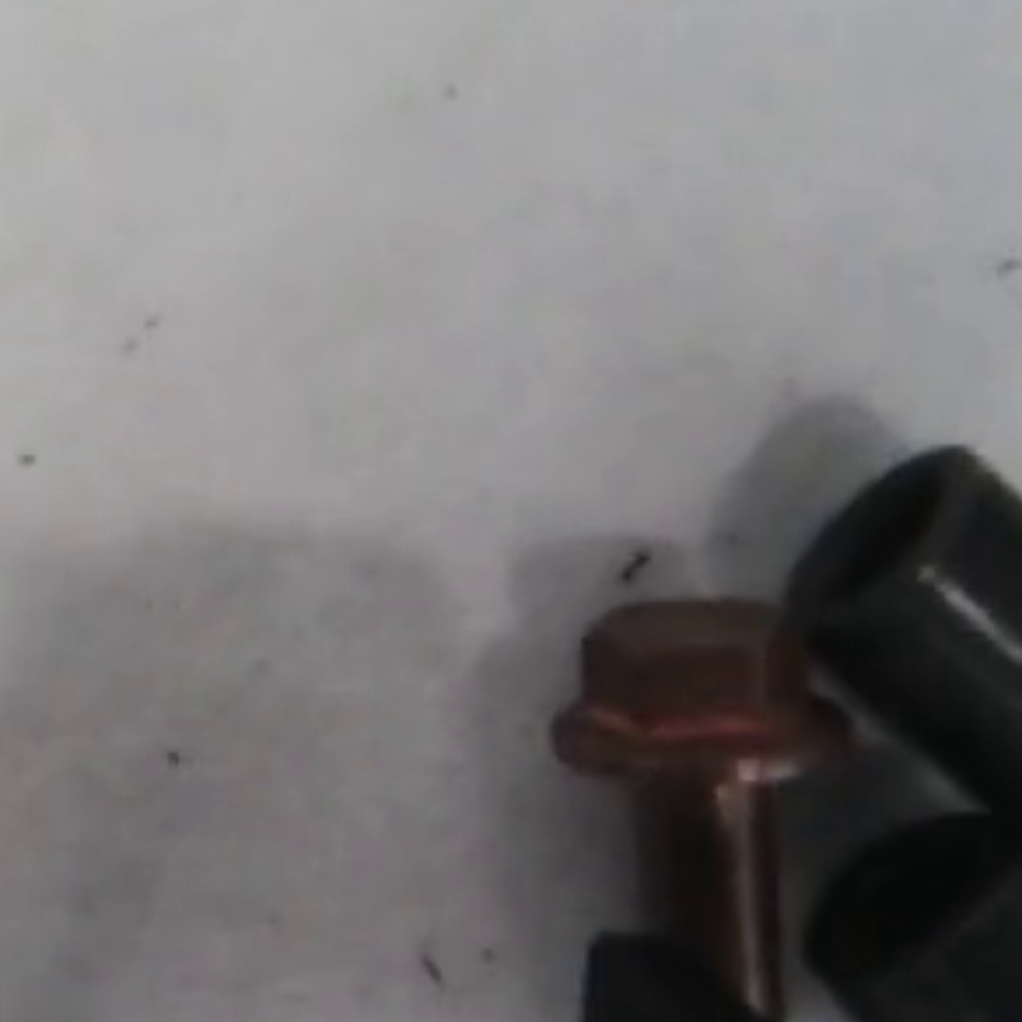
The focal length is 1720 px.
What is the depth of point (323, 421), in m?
0.136
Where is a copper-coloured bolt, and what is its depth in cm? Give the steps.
Pixel: (698, 712)
Edge pixels: (644, 849), (844, 720)
Apparent size = √((844 − 644)² + (849 − 720)²) = 238 px
Actual size ≈ 1.8 cm
Depth = focal length × actual size ÷ apparent size = 1720 × 1.8 ÷ 238 = 13.0 cm
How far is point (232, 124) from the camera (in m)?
0.133
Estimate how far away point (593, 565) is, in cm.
14.0
